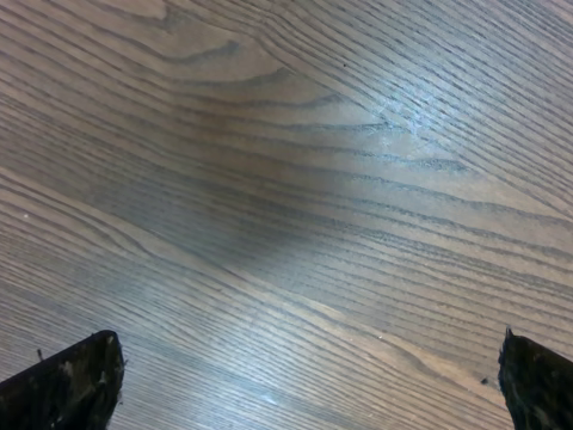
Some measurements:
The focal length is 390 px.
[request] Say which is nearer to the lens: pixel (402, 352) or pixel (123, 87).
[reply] pixel (123, 87)
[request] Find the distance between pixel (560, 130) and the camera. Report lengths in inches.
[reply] 8.4 inches
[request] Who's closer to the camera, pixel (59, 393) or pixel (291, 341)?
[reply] pixel (59, 393)
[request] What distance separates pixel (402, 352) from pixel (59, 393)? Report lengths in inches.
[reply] 8.9 inches
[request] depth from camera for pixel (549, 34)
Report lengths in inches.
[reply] 7.9 inches
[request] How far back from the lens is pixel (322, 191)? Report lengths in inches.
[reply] 9.0 inches
